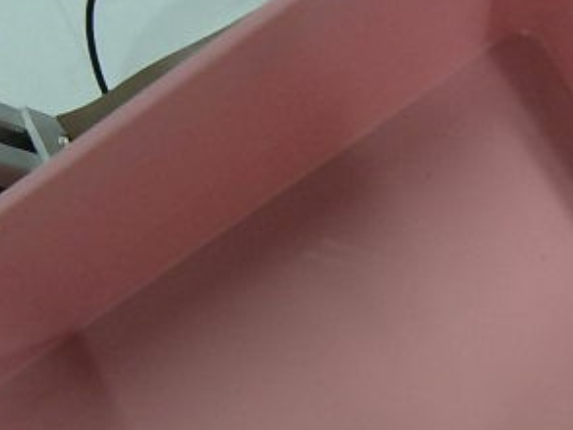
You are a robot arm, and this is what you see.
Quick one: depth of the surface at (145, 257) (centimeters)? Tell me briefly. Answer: Along the camera's viewing axis, the surface at (145, 257) is 31.7 cm out.
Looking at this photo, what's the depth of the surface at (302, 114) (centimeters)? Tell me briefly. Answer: Along the camera's viewing axis, the surface at (302, 114) is 28.0 cm out.
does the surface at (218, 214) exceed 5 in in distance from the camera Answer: Yes.
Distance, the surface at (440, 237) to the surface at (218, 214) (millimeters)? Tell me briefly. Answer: The surface at (218, 214) lies at a distance from the surface at (440, 237) of about 76 mm.
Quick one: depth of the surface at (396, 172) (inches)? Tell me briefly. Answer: The surface at (396, 172) is at a depth of 12.3 in.
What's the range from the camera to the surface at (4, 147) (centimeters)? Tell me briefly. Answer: The surface at (4, 147) is at a depth of 30.7 cm.
